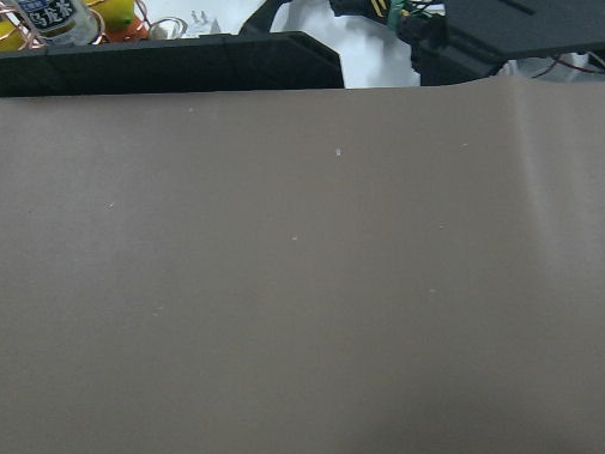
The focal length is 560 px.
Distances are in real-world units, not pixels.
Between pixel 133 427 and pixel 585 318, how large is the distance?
349mm

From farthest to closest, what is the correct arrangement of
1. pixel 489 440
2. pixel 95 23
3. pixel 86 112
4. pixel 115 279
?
pixel 95 23 > pixel 86 112 > pixel 115 279 > pixel 489 440

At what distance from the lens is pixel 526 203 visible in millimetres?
454

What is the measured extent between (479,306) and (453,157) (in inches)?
5.48

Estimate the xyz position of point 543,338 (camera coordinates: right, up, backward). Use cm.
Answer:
(17.8, -8.2, -39.9)

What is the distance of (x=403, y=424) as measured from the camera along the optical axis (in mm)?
389

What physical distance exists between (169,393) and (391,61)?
0.478 meters

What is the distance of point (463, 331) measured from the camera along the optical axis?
41.3 cm

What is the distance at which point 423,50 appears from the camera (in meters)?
0.577

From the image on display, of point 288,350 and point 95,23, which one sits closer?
point 288,350

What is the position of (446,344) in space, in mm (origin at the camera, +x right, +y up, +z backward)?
(108, -88, -411)

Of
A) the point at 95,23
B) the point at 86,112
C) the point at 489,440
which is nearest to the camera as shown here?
the point at 489,440

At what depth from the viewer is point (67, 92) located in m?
0.614

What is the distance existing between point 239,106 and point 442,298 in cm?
27.8

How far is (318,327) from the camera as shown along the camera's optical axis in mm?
435

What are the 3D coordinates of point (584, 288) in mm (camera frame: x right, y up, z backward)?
(214, -46, -412)

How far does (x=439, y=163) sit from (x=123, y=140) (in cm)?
30.7

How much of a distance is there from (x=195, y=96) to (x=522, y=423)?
425 mm

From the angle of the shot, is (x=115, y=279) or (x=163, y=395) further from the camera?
(x=115, y=279)

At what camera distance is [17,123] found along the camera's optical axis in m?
0.601

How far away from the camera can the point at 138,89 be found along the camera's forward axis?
23.68 inches

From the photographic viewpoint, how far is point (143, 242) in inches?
19.80

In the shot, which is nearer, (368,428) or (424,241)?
(368,428)
